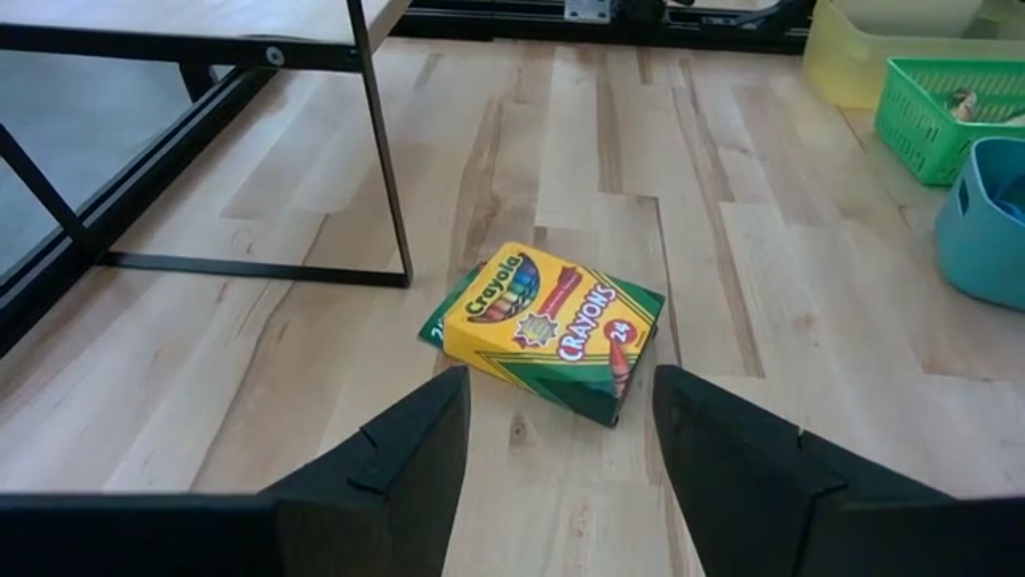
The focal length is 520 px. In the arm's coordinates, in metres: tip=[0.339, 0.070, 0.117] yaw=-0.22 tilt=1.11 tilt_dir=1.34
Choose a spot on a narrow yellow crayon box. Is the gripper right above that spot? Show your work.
Narrow yellow crayon box: pixel (550, 322)
Where the gripper would land: (540, 575)
Offset right in the picture ≈ 0.007 m
Offset up in the picture ≈ 0.109 m
Picture right, in the arm's axes = (cos(yaw), sin(yaw)) = (cos(-0.22), sin(-0.22)) = (0.976, -0.218)
Picture up, in the arm's axes = (-sin(yaw), cos(yaw)) = (0.218, 0.976)
Move = offset right × picture right + offset up × picture up = 0.007 × (0.976, -0.218) + 0.109 × (0.218, 0.976) = (0.031, 0.105) m
Goal = tip + move = (0.339, 0.070) + (0.031, 0.105) = (0.370, 0.175) m
Distance to move = √(0.031² + 0.105²) = 0.109 m
Lined up (within 0.02 m)? 0.109 ≥ 0.02, so no
